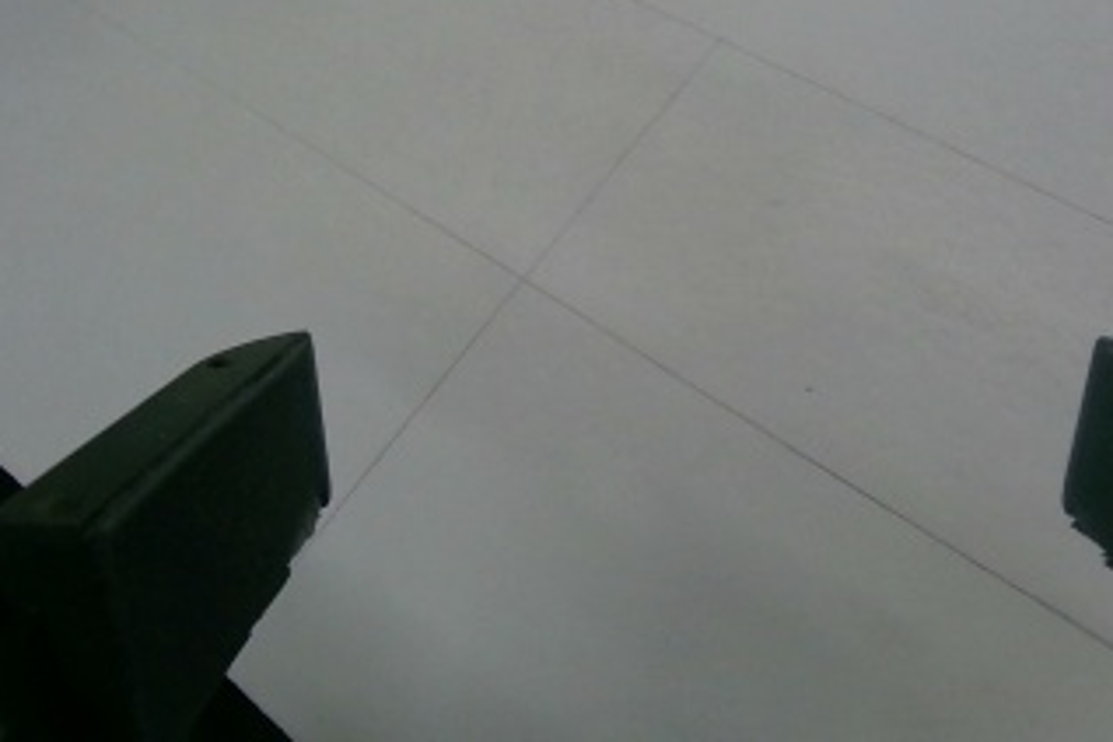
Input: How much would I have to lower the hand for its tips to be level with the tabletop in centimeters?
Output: Roughly 6.7 cm.
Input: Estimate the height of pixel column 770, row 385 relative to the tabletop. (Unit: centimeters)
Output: Roughly 0.0 cm.
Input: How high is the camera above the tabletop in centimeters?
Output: Roughly 17.3 cm.
